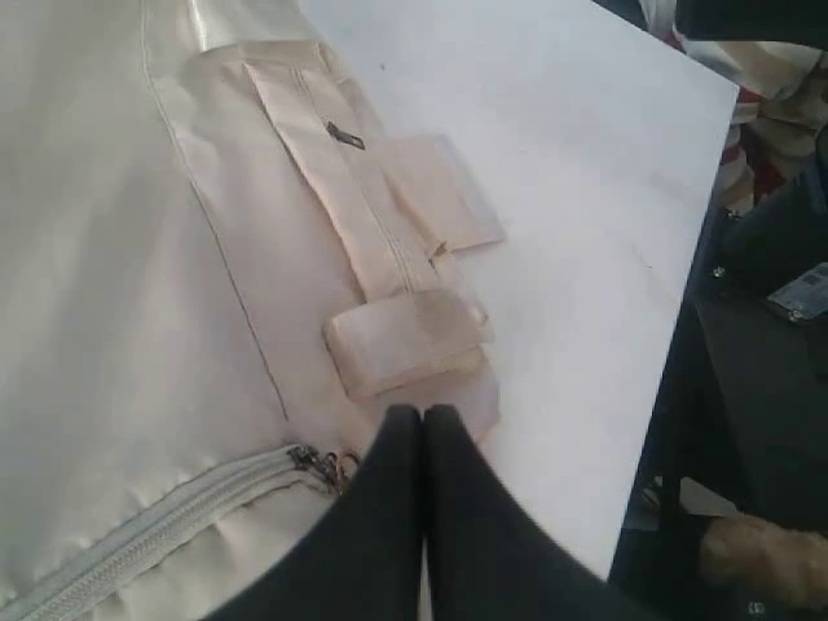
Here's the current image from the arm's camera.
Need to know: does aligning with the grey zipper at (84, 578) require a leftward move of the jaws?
yep

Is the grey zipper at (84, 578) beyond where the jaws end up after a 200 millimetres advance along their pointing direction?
nope

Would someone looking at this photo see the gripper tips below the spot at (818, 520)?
nope

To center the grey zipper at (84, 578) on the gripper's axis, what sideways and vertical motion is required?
left 142 millimetres; down 144 millimetres

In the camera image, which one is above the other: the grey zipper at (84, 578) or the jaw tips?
the jaw tips

